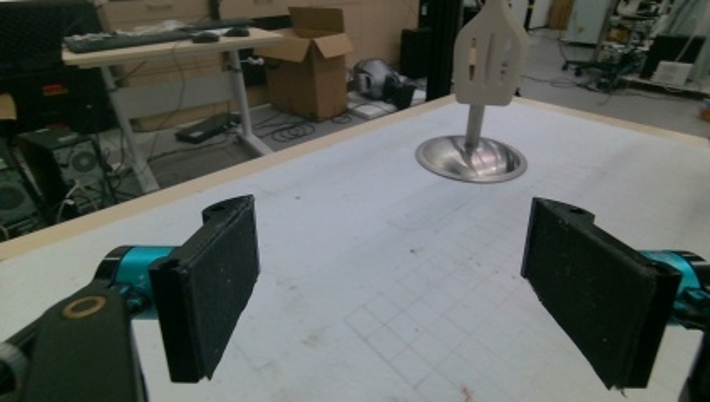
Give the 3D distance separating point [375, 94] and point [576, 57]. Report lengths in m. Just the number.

2.53

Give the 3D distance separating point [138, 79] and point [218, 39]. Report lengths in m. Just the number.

0.60

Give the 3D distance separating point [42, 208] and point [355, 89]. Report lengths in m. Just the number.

2.01

